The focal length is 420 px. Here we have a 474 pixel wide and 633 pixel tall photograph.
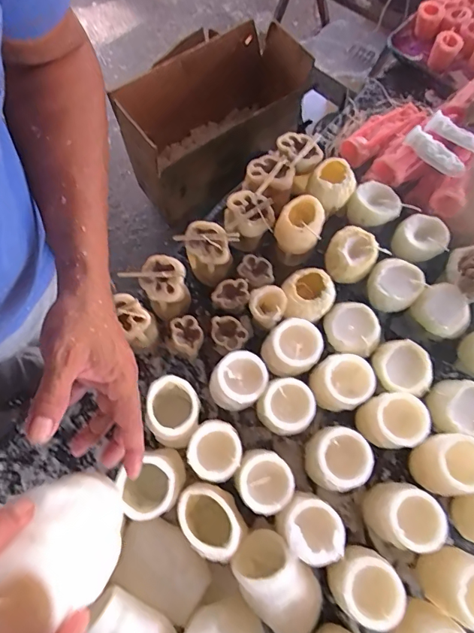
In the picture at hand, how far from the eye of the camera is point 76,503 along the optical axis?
306 mm

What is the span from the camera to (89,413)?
1.872 feet

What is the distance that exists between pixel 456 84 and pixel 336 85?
2.063 feet

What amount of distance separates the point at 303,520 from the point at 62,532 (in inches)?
10.34

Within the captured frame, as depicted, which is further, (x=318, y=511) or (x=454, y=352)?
(x=454, y=352)

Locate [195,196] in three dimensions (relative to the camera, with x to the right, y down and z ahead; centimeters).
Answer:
(-11.2, -32.5, 110.0)

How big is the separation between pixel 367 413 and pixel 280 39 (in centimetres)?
85.7

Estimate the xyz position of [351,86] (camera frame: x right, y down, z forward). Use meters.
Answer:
(0.353, -0.713, 1.247)

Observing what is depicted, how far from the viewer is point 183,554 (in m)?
0.50

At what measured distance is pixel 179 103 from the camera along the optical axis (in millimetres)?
951

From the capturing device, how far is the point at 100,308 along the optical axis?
34.0 cm

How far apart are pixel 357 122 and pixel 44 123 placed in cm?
56.2

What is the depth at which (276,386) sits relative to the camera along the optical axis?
0.50m

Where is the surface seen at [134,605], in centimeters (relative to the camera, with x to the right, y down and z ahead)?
(-10.8, 30.1, 45.6)

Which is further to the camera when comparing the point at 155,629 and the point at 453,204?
the point at 453,204

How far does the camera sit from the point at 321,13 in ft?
4.93

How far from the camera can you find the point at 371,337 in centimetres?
55.8

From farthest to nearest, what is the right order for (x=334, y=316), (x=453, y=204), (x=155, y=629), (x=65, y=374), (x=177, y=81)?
(x=177, y=81), (x=453, y=204), (x=334, y=316), (x=155, y=629), (x=65, y=374)

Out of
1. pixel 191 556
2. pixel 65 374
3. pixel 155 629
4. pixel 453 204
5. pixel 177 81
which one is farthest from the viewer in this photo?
pixel 177 81

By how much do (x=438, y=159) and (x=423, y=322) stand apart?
0.821 ft

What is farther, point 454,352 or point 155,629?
point 454,352

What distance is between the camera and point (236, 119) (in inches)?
44.48

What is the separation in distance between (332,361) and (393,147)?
383 mm
